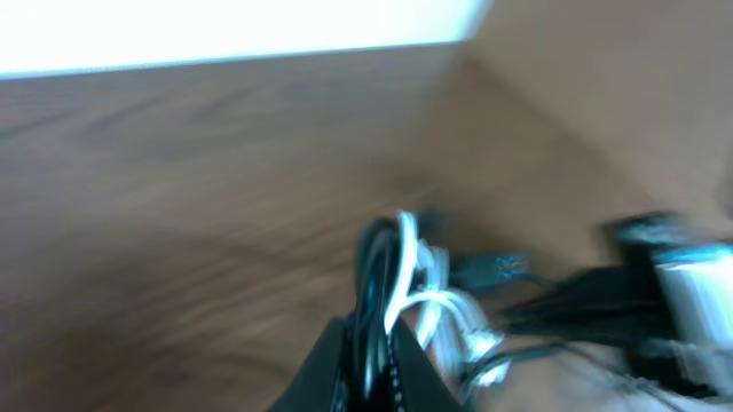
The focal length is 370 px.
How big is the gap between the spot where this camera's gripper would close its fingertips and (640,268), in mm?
189

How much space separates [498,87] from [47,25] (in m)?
0.73

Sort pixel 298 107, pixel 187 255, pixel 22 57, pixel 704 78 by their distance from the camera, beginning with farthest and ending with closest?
pixel 704 78 > pixel 298 107 > pixel 22 57 > pixel 187 255

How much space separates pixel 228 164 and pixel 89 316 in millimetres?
182

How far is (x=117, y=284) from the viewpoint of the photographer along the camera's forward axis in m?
0.27

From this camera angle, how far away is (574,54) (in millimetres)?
745

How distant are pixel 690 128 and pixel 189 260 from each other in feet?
2.72

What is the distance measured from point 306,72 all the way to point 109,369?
44.2 centimetres

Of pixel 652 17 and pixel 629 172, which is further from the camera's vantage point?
pixel 629 172

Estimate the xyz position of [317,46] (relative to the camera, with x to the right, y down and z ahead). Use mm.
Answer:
(-82, -257, 595)

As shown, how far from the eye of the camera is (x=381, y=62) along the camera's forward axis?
0.66 metres

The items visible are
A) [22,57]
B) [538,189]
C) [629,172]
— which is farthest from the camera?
[629,172]

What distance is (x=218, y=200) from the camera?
34.8 centimetres

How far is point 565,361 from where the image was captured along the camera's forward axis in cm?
37.2

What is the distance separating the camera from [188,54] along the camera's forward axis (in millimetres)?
462

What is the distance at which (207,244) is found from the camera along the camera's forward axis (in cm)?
31.6

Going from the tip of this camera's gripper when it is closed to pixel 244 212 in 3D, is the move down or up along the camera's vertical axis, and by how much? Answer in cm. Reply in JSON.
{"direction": "up", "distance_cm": 2.8}

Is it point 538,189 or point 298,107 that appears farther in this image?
point 538,189

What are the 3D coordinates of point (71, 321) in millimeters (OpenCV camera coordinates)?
(-198, 76, 245)

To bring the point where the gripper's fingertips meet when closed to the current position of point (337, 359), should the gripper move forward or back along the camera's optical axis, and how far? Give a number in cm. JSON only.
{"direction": "back", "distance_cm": 2.3}

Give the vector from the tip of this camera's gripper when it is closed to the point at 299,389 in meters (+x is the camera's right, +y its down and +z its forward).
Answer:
(-0.011, -0.003, -0.033)

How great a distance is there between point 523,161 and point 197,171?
1.606 feet

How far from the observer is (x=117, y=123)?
0.36 metres

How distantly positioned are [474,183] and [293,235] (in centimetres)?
27.9

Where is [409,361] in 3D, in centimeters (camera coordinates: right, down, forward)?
(0.8, 3.0, 7.1)

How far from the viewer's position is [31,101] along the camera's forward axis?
13.61 inches

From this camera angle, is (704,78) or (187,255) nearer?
(187,255)
